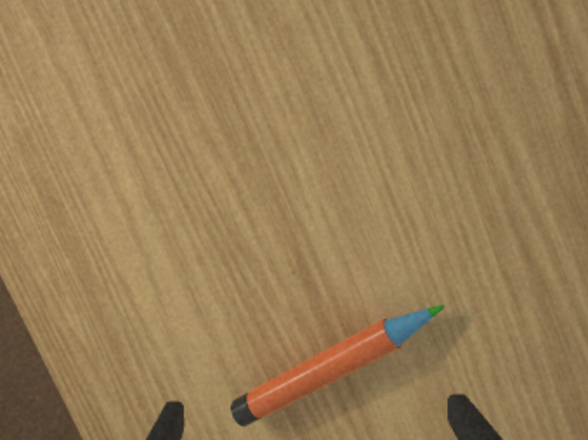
What's the range from the camera to the marker located at (328, 366), in cm? Just the number. -> 27.1
Depth of pixel (562, 241) from the viewer, in cm? Just the number. -> 23.9
Report the depth value at pixel (333, 293). Give it in cm. Just the number. -> 27.6
Which of pixel (169, 12) and pixel (247, 435) is at the front, depth-wise? -> pixel (169, 12)
Tell me the distance from the viewpoint to pixel (23, 146). Give it in cm. Just the number. -> 30.5
